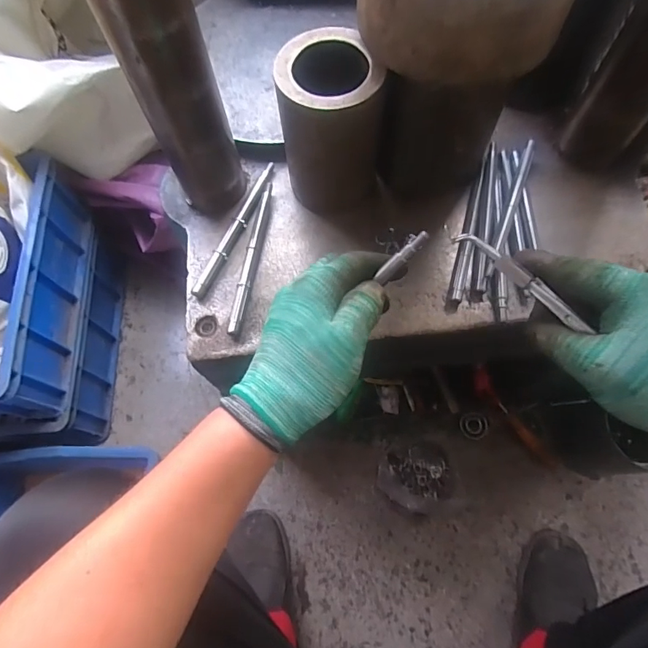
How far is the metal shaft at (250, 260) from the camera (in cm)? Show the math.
Edges: (271, 183), (231, 337)
Actual span ≈ 15.5 cm
Span in the image = √((271 - 231)² + (337 - 183)²) = 159 px
Focal length ≈ 450 px
Distance from the camera = focal length · actual span / span in the image = 450 · 15.5 / 159 = 43.9 cm
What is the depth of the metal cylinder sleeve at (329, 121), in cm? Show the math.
Edges: (321, 28), (351, 208)
Actual span ≈ 16.6 cm
Span in the image = √((351 - 321)² + (208 - 28)²) = 182 px
Distance from the camera = focal length · actual span / span in the image = 450 · 16.6 / 182 = 41.0 cm
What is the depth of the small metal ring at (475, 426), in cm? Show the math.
Edges: (458, 425), (489, 425)
Actual span ≈ 5.3 cm
Span in the image = 489 - 458 = 31 px
Distance from the camera = focal length · actual span / span in the image = 450 · 5.3 / 31 = 76.9 cm
